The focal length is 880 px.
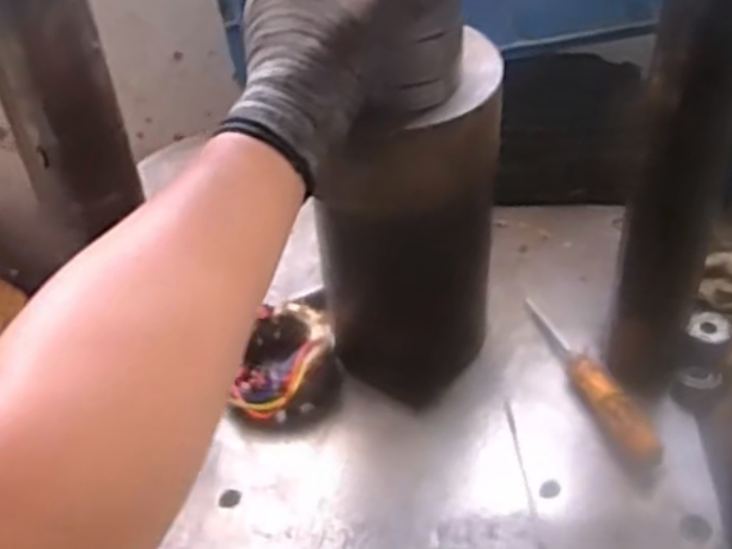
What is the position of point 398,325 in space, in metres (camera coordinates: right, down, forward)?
(0.027, 0.037, 0.666)

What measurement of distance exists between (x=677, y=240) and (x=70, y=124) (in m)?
0.394

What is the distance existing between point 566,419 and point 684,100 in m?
0.271

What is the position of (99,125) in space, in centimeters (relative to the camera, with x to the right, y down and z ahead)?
(-16.2, -9.3, 56.6)

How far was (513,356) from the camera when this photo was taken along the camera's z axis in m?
0.715

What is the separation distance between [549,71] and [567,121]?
5.8 centimetres

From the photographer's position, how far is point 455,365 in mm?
698

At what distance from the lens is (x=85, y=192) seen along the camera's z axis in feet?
1.897

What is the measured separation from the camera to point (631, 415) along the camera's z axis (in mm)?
631

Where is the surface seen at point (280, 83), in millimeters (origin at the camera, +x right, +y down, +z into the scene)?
(-43, -100, 463)

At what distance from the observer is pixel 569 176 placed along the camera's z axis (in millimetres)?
944

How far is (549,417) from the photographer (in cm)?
66.9

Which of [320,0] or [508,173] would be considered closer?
[320,0]

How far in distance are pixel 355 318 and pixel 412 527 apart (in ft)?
0.506

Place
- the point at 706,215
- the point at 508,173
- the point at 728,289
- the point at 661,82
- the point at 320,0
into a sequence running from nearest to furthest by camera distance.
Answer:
1. the point at 320,0
2. the point at 661,82
3. the point at 706,215
4. the point at 728,289
5. the point at 508,173

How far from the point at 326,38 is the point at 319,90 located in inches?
1.08

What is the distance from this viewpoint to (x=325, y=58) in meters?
0.453

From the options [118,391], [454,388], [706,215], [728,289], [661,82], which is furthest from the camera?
[728,289]

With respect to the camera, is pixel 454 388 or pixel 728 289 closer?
pixel 454 388

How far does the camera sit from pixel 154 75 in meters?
1.156

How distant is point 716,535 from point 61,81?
51.1cm

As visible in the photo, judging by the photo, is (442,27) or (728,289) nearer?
(442,27)

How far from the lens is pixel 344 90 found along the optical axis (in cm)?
45.8
